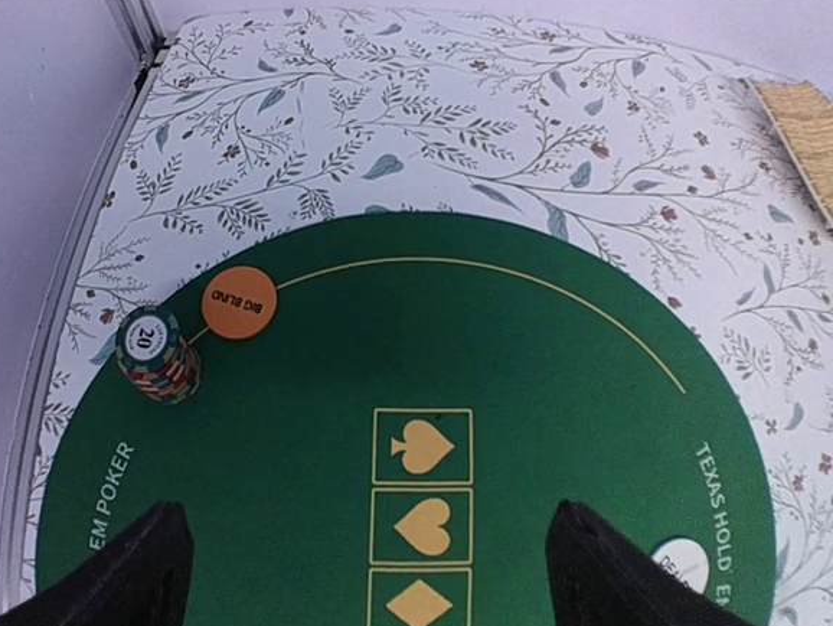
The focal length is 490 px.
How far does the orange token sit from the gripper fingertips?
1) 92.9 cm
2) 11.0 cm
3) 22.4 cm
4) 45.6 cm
3

